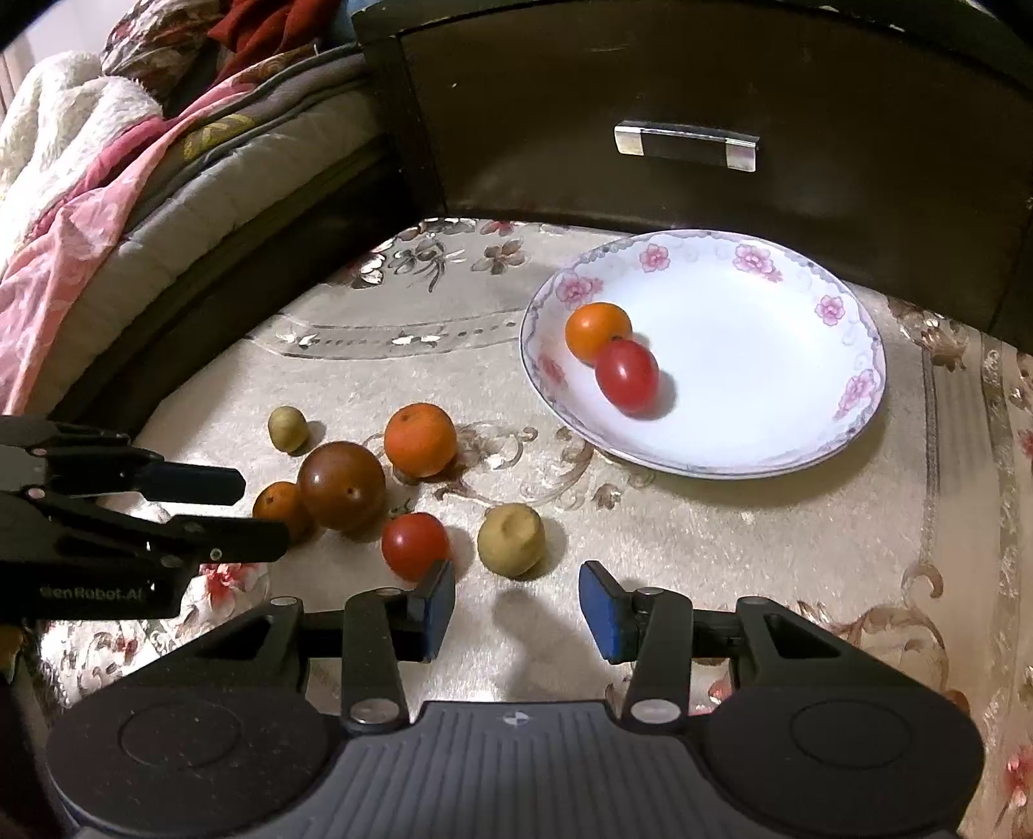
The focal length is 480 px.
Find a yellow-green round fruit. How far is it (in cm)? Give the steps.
Location: (511, 537)
Opposite edges: (511, 503), (511, 577)
Size in pixels = 577 - 503 = 74 px
Actual size ~ 2.9 cm
Depth = focal length * actual size / size in pixels = 480 * 2.9 / 74 = 18.8 cm
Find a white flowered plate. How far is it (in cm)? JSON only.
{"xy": [769, 353], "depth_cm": 22.1}
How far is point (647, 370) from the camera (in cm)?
20.3
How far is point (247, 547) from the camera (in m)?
0.160
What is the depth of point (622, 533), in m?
0.192
